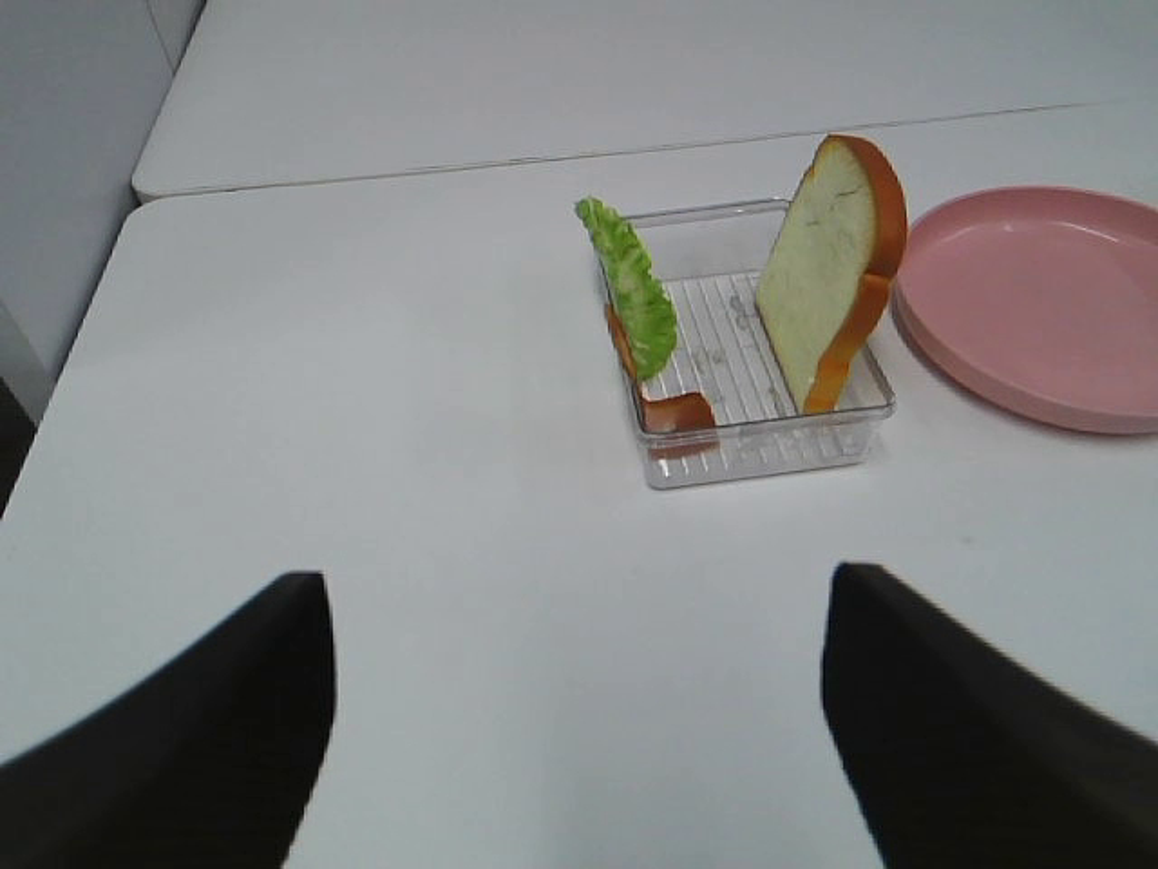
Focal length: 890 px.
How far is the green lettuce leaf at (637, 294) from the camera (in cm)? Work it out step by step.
Physical span ≈ 10.8 cm
Edge pixels: (603, 203), (664, 364)
Apparent span = √((664 - 603)² + (364 - 203)²) = 172 px
Distance = focal length · physical span / apparent span = 890 · 10.8 / 172 = 55.9 cm
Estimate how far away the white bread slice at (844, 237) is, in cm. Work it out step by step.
Physical span ≈ 13.7 cm
Edge pixels: (787, 382), (879, 152)
Apparent span = √((879 - 787)² + (382 - 152)²) = 248 px
Distance = focal length · physical span / apparent span = 890 · 13.7 / 248 = 49.2 cm
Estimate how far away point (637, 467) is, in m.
0.494
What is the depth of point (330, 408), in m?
0.533
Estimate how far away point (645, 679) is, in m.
0.407
